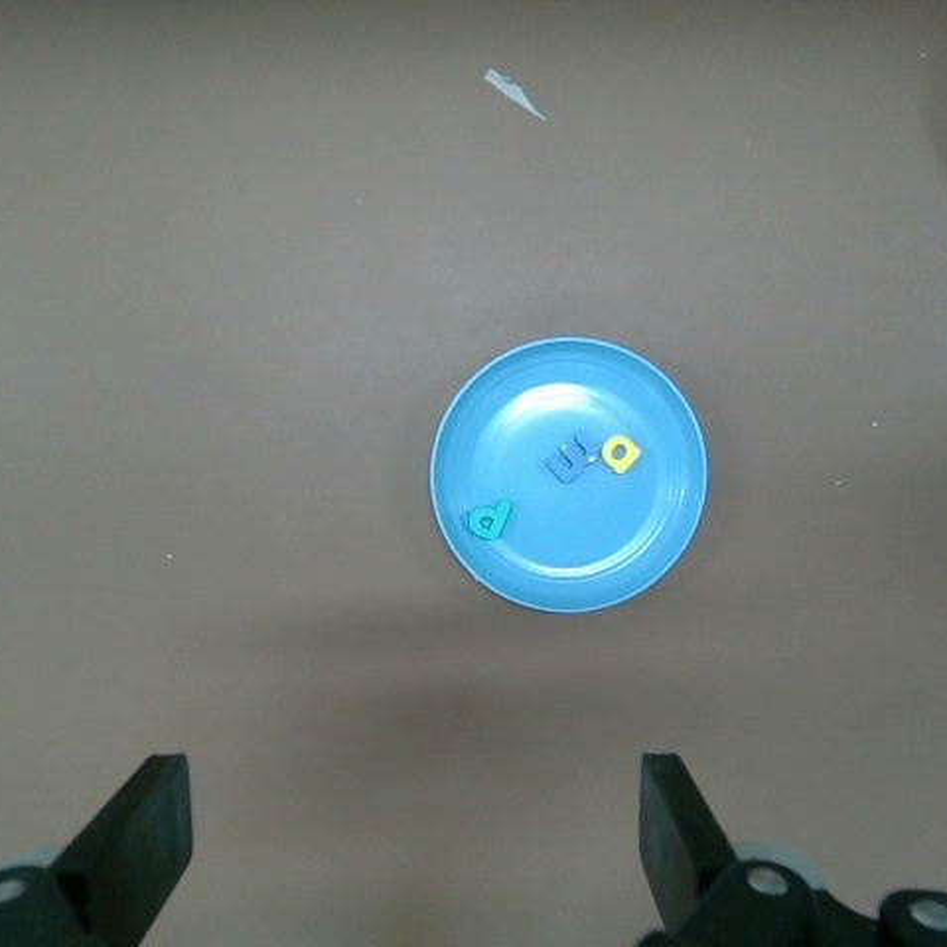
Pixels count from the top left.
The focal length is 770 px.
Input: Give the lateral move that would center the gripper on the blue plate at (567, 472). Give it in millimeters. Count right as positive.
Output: 84
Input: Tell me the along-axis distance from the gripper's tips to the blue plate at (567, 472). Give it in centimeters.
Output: 40
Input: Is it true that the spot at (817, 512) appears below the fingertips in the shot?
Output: no
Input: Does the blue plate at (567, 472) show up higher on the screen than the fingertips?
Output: yes
